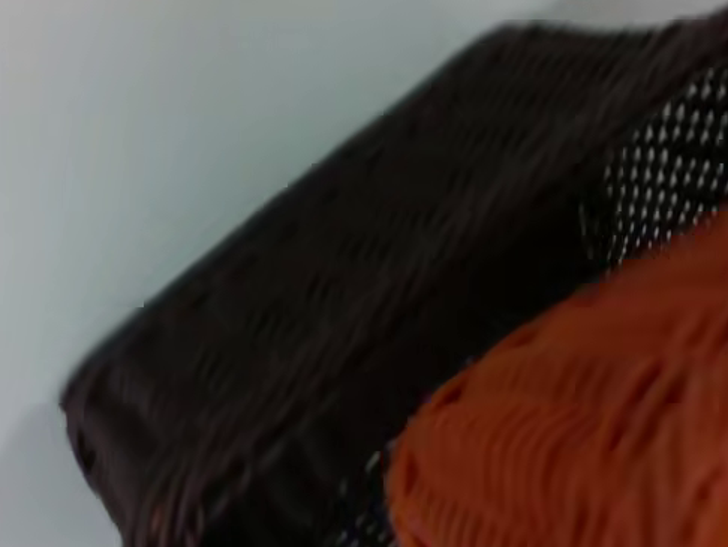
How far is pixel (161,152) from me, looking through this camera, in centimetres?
28.2cm.
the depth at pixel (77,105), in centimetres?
25.9cm.
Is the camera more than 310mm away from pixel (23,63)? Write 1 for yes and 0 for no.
0
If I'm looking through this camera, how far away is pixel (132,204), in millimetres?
281mm.
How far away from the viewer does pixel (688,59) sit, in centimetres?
27.3cm.
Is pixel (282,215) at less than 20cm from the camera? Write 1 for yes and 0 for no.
0
